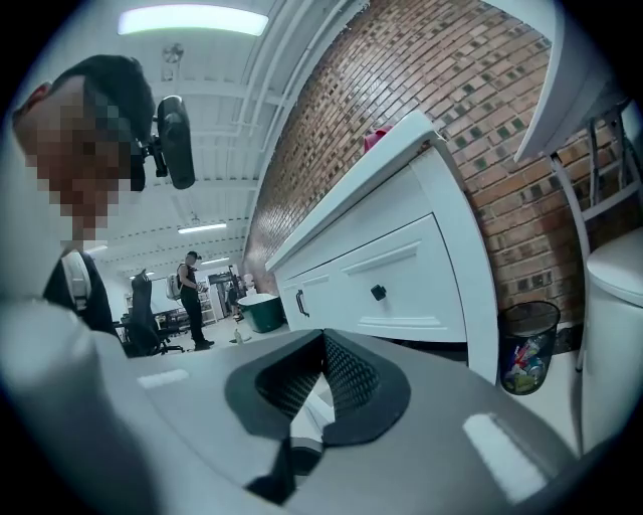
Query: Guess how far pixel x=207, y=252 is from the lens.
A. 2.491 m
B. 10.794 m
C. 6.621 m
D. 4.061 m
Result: D. 4.061 m
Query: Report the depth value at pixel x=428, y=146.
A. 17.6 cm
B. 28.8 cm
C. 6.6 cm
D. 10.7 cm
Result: A. 17.6 cm
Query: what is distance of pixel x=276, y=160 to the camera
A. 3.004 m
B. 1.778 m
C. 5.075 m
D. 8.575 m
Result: B. 1.778 m
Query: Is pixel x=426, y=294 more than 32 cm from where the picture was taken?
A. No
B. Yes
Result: A. No
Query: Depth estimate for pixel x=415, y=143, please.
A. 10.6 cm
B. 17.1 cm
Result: B. 17.1 cm
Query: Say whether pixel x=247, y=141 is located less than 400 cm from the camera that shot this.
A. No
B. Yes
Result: B. Yes
